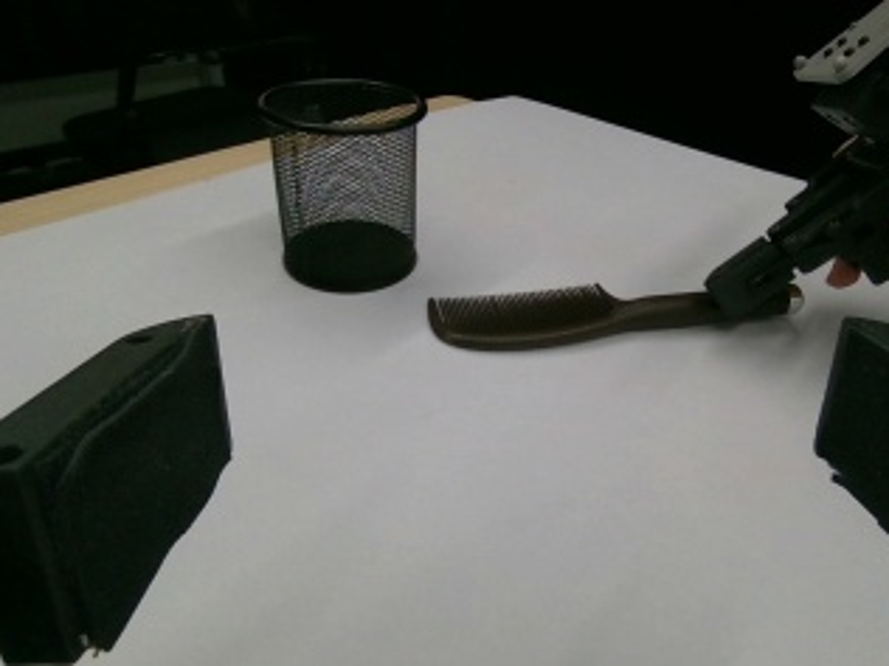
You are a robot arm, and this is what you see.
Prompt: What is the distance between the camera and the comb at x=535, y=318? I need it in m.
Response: It's about 0.34 m away.

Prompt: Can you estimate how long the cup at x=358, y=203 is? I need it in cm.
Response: Best guess, 13 cm.

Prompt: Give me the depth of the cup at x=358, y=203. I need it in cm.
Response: 33 cm, roughly.

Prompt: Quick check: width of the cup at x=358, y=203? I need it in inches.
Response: Roughly 3 in.

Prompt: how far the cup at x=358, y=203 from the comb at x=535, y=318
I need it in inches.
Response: Straight line: 5 in.

